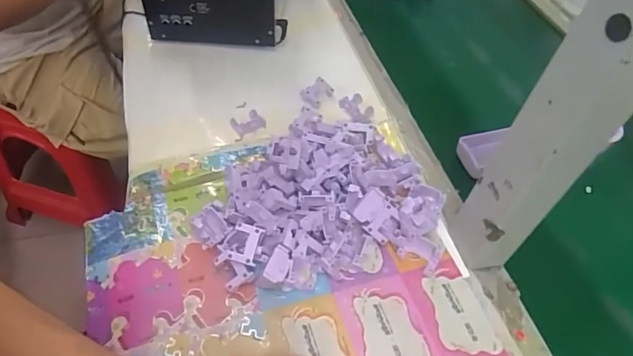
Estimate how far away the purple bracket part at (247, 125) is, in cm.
56.5
